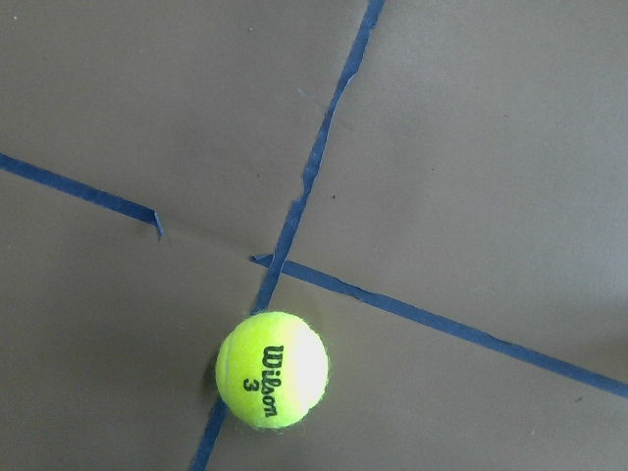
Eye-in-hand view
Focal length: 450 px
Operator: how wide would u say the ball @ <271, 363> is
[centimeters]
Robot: 6.5 cm
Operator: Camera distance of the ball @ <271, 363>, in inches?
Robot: 10.1 in
